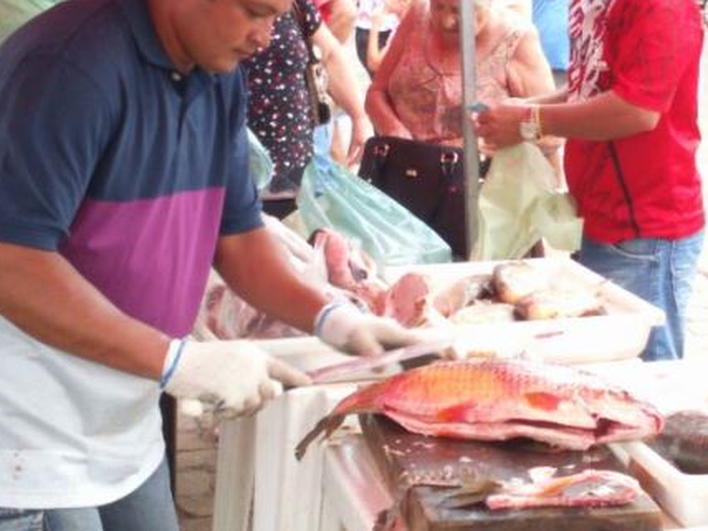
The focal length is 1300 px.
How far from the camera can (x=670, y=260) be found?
3745 millimetres

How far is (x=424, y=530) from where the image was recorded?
1.81m

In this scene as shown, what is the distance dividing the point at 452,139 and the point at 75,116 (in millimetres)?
2925

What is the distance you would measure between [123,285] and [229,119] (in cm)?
39

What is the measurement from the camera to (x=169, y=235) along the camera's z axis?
2346 mm

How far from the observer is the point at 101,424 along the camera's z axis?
235 centimetres

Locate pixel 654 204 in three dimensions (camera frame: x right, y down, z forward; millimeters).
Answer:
(864, -175, 3694)

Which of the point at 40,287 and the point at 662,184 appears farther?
the point at 662,184

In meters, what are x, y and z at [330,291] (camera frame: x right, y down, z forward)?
(-0.05, 0.06, 3.01)

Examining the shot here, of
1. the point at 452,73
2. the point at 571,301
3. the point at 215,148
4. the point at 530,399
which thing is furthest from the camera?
the point at 452,73

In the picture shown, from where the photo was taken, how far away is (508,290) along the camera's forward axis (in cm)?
303

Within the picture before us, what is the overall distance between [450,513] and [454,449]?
23 cm

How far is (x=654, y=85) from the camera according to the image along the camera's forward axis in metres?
3.50

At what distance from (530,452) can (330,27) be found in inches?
160

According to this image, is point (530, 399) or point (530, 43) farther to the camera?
point (530, 43)

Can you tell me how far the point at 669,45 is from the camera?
3485mm

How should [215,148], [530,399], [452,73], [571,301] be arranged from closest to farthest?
1. [530,399]
2. [215,148]
3. [571,301]
4. [452,73]

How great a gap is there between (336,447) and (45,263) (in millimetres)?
605

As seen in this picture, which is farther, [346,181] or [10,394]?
[346,181]

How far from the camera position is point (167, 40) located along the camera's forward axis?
226 cm

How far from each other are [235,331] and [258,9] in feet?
3.81

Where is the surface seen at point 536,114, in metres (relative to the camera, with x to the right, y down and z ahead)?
(0.53, -0.44, 3.74)

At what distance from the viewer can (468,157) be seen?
165 inches
